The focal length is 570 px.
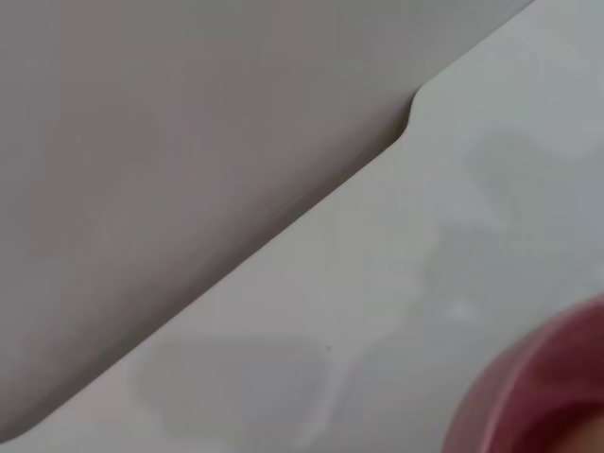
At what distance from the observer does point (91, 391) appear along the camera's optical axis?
0.32 m

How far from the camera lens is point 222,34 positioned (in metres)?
0.27

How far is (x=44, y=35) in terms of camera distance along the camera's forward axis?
8.19 inches

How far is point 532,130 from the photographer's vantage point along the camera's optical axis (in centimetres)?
40.9

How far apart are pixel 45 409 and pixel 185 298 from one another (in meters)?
0.11

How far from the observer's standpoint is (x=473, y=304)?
0.33 meters

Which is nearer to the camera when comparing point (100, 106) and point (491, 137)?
point (100, 106)

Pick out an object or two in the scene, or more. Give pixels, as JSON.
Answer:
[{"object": "bowl", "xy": [543, 392]}]

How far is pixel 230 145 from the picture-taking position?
32.2 centimetres

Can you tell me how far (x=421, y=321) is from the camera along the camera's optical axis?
33.0 cm

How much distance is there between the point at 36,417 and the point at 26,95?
0.21 metres

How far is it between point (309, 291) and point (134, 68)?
16.4 centimetres

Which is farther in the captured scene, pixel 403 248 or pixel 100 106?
pixel 403 248

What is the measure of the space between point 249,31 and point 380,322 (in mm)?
173

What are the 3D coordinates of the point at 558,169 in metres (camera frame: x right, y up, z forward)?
(0.170, 0.038, 0.387)

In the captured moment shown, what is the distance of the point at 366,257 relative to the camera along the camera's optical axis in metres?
0.36

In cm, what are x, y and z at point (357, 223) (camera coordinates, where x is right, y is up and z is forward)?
(3.6, 0.2, 37.2)
